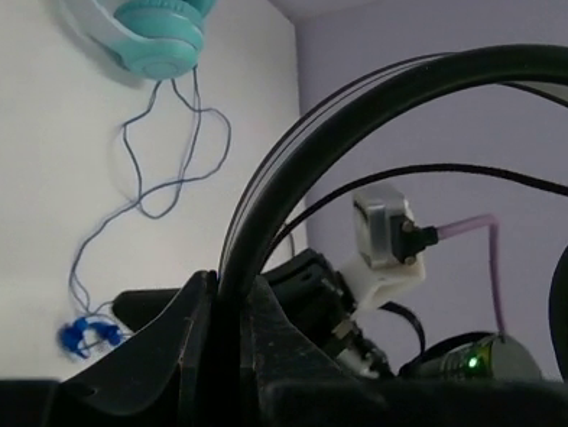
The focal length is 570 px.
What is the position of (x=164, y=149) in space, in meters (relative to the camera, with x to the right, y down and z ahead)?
(-0.124, -0.066, 0.581)

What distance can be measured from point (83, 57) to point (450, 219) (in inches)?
22.86

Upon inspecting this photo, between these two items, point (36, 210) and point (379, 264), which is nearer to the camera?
point (379, 264)

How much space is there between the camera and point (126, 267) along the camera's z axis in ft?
1.666

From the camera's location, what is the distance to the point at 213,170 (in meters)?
0.670

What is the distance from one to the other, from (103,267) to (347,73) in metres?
0.588

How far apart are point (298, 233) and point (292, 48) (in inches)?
12.24

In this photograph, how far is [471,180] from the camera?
845mm

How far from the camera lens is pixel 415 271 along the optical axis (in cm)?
32.0

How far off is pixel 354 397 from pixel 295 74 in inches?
37.38

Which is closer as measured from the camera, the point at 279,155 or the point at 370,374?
the point at 279,155

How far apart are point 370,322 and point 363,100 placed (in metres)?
0.816

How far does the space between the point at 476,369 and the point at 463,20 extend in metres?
0.701

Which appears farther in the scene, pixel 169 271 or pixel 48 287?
pixel 169 271

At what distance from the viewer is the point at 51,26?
44.9 cm

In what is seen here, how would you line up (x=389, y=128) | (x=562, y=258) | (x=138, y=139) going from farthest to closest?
(x=389, y=128), (x=138, y=139), (x=562, y=258)

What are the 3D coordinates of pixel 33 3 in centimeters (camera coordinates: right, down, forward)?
(-19.6, -16.5, 43.3)

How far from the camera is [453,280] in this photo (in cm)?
84.9

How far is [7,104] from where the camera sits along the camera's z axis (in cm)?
40.2

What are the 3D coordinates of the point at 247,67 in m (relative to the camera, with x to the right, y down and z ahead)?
(-0.050, -0.201, 0.780)

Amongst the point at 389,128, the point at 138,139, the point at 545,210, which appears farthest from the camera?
the point at 389,128

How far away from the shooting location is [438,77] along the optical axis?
11.3cm

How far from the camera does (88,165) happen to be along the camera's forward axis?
0.475 meters
